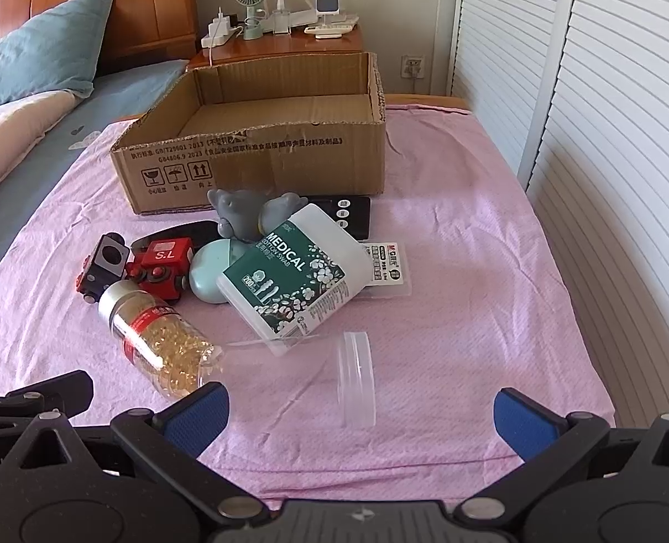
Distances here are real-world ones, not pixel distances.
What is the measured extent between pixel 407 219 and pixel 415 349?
13.5 cm

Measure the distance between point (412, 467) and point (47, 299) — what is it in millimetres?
335

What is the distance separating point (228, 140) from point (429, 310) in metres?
0.214

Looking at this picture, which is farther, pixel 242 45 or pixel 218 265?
pixel 242 45

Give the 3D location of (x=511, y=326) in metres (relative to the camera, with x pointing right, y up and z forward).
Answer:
(0.121, -0.037, 0.262)

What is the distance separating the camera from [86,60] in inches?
35.34

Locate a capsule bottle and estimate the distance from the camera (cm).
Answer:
(155, 339), 22.4 cm

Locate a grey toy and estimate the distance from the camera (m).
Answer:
(238, 212), 0.306 m

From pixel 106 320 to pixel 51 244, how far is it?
20.1 cm

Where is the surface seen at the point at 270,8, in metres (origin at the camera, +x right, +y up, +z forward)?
(-0.226, 0.871, 1.152)

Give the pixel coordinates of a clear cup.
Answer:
(356, 378)

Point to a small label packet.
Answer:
(390, 265)

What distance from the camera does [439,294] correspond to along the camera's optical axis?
11.49 inches

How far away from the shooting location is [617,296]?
18.09 inches

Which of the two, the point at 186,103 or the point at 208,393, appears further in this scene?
the point at 186,103

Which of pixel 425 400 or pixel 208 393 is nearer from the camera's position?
pixel 208 393

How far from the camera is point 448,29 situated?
121.3 cm

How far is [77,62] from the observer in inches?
34.51

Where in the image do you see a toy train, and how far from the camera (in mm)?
(138, 268), 291 mm

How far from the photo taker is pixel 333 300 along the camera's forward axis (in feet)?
0.830

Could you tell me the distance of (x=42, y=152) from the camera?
2.390 ft

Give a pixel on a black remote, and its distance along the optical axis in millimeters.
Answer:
(349, 212), 350 millimeters

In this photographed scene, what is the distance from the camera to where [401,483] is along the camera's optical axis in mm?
196
